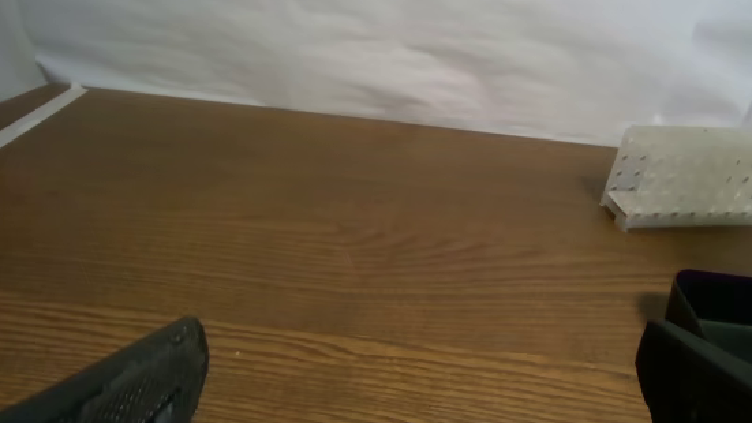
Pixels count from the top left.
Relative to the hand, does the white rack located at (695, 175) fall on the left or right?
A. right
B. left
A
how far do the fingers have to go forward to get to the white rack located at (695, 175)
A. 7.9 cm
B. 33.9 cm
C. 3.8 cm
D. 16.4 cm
B
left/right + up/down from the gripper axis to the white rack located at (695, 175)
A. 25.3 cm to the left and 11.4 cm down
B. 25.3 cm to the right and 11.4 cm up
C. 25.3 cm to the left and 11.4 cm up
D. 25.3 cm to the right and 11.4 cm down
D
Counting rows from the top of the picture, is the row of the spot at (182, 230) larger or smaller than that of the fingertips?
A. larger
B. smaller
B
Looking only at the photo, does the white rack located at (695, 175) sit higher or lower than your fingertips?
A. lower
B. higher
B
